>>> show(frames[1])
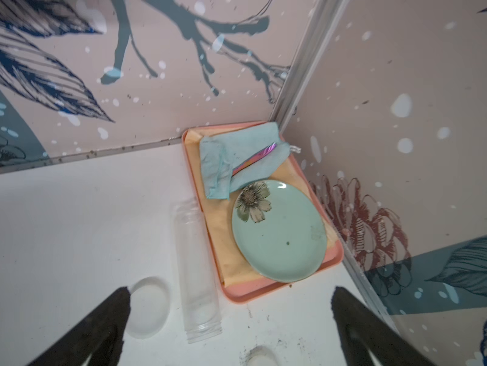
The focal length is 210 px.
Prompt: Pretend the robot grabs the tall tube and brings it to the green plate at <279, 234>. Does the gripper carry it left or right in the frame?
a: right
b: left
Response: a

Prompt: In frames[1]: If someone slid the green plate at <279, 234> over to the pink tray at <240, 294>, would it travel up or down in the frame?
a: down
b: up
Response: a

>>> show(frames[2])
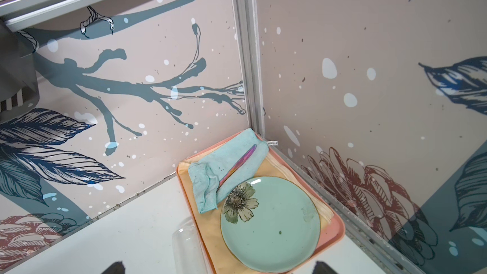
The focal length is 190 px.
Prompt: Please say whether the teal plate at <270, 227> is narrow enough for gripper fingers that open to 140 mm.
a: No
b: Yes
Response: a

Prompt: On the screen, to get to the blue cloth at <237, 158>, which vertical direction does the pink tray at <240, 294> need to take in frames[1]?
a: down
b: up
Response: b

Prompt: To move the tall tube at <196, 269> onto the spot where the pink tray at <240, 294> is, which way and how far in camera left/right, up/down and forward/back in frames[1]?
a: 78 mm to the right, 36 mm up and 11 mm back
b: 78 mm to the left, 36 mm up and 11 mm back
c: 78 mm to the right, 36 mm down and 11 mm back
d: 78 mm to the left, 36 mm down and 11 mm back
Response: c

